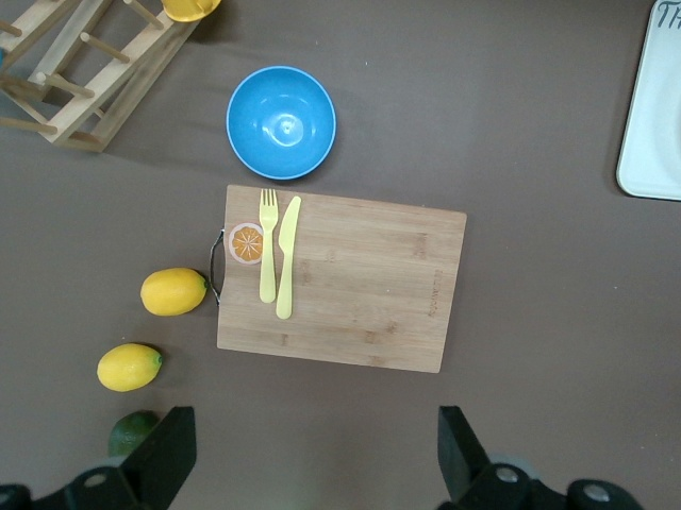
The distance from the camera to point [31, 407] comes out to 24 in.
Taking depth into account, point [31, 407] and point [499, 429] are 28 in apart.
As for point [499, 429] and point [100, 60], the farther away is point [499, 429].
Point [261, 311] sits 23 in from the camera.
The camera sees point [231, 339] at a depth of 23 in.
The actual distance between point [103, 133] and point [231, 339] is close to 13 in.
Measured from the camera, point [103, 133] is 21 in away.
